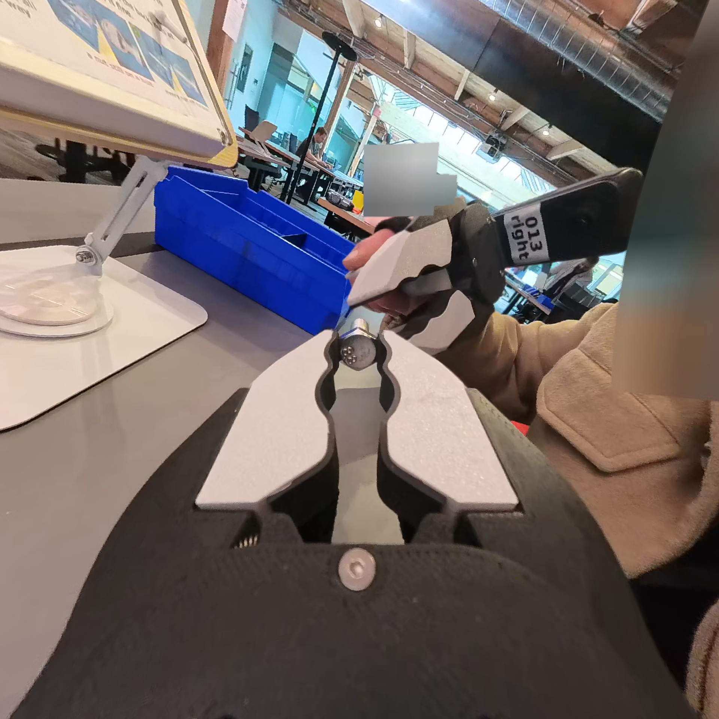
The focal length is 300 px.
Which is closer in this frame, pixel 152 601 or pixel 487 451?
pixel 152 601

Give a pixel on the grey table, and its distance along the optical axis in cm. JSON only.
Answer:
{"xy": [117, 486], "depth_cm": 17.9}

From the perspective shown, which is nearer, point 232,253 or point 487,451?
point 487,451

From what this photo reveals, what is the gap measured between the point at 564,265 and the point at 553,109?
178.0 centimetres

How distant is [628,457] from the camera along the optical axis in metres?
0.239

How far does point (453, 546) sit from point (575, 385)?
325 millimetres

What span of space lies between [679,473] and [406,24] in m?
4.800

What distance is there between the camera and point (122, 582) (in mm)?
51

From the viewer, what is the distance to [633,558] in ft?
0.699

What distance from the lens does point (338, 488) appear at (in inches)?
9.09

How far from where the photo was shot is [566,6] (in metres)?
2.582

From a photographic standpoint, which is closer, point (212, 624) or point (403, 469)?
point (212, 624)

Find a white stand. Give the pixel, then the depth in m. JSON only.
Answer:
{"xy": [97, 330], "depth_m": 0.254}

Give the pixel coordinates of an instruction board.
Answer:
[117,78]

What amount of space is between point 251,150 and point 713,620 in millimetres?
3563

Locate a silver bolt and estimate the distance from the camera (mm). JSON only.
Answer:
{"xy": [358, 354], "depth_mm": 128}

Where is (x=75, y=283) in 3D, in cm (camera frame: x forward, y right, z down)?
(28.1, -26.5, -7.1)

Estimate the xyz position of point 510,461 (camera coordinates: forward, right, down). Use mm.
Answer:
(71, 36, 24)

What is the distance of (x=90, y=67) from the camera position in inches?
6.82

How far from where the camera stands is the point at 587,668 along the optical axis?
4.0cm

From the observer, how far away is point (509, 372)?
0.419m

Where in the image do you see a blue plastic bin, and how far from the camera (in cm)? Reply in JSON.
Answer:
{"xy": [241, 241], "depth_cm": 38.6}
